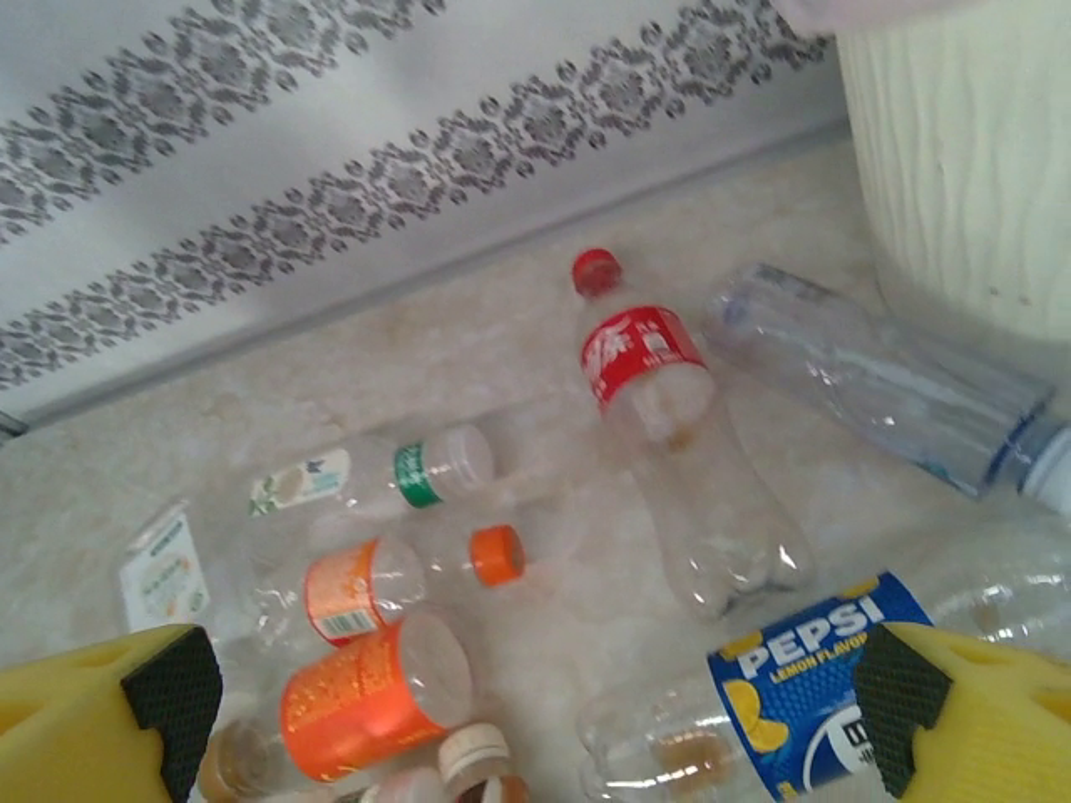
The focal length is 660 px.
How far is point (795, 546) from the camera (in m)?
0.292
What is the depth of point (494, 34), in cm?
42.5
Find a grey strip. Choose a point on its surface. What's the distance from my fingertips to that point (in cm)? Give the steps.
Where the fingertips would meet: at (540, 657), depth ≈ 9.3 cm
Grey strip: at (596, 101), depth ≈ 46.2 cm
Ahead = object depth - fingertip depth = 46.2 - 9.3 = 36.9 cm
Right of the fingertips ≈ 4.2 cm
Down from the fingertips ≈ -25.2 cm
Straight-line distance = √(ahead² + right² + down²) = √(36.9² + 4.2² + (-25.2)²) = 44.9 cm
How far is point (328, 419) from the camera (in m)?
0.517
